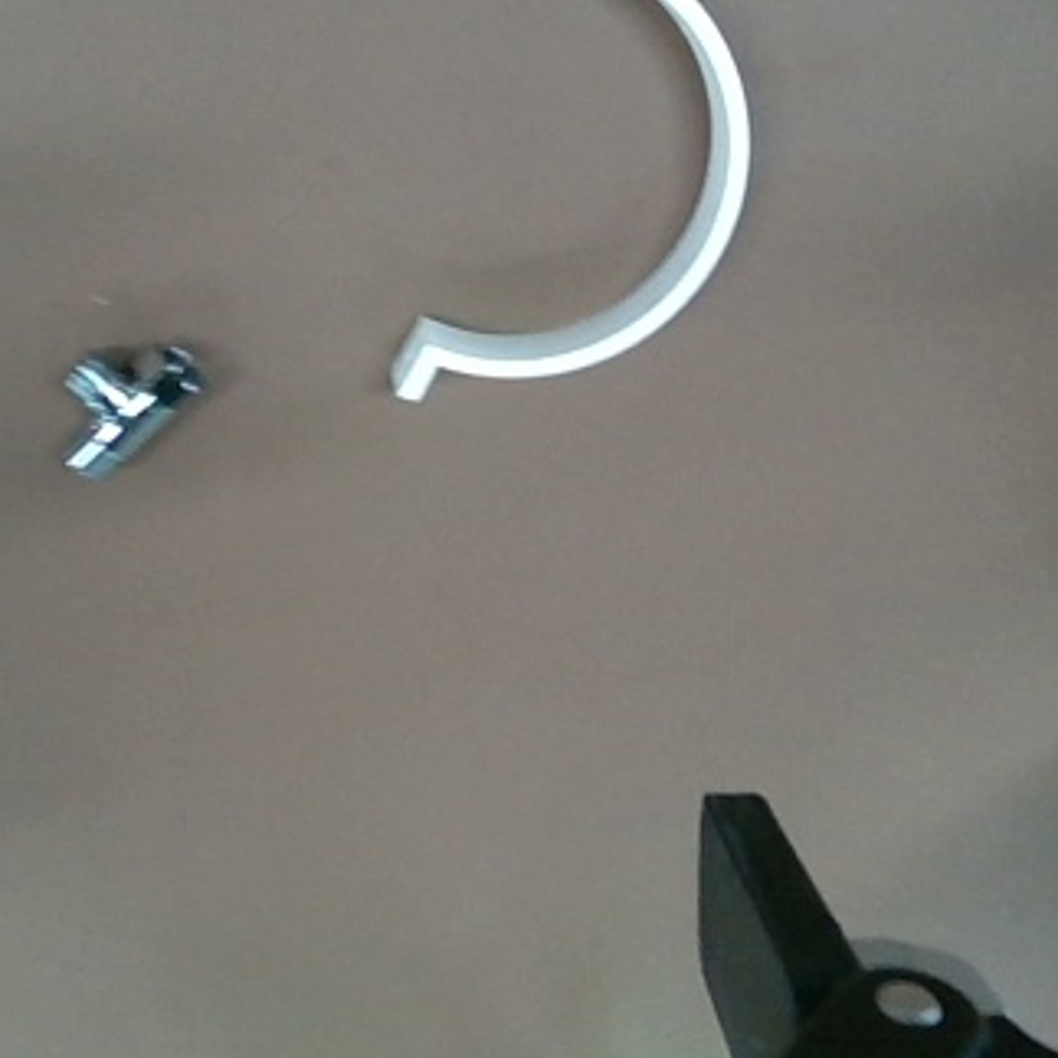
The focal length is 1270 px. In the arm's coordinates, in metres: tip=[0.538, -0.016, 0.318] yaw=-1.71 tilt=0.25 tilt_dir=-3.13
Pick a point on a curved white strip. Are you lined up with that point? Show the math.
Curved white strip: pixel (437, 348)
Going straight down, the gripper lands at: (348, 227)
Gap right in the picture ≈ 0.031 m
Gap up in the picture ≈ -0.043 m
Picture right, in the arm's axes = (cos(yaw), sin(yaw)) = (cos(-1.71), sin(-1.71)) = (-0.139, -0.990)
Picture up, in the arm's axes = (-sin(yaw), cos(yaw)) = (0.990, -0.139)
Move = gap right × picture right + gap up × picture up = 0.031 × (-0.139, -0.990) + (-0.043) × (0.990, -0.139) = (-0.047, -0.025) m
New position = tip + move = (0.538, -0.016) + (-0.047, -0.025) = (0.491, -0.041) m
Distance to move = √((-0.047)² + (-0.025)²) = 0.053 m
Lined up (within 0.02 m)? 0.053 ≥ 0.02, so no
